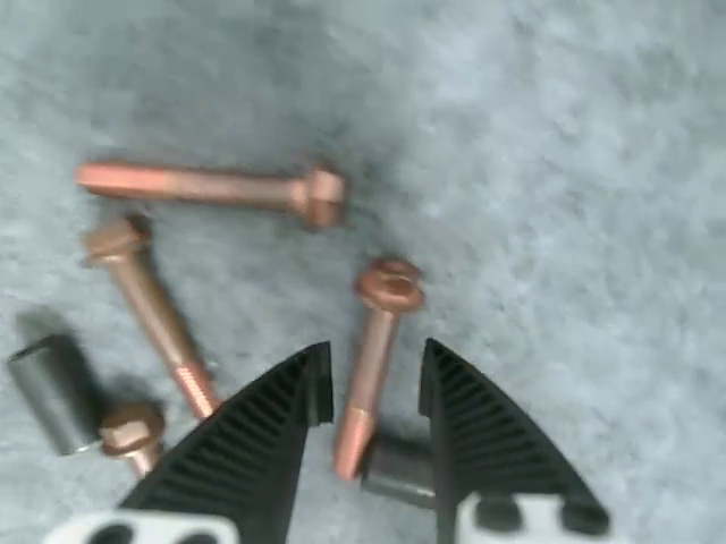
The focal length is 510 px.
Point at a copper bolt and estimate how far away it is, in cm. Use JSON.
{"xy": [117, 243], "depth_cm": 13.9}
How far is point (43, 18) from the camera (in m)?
0.137
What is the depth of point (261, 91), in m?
0.139
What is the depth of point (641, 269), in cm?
14.7
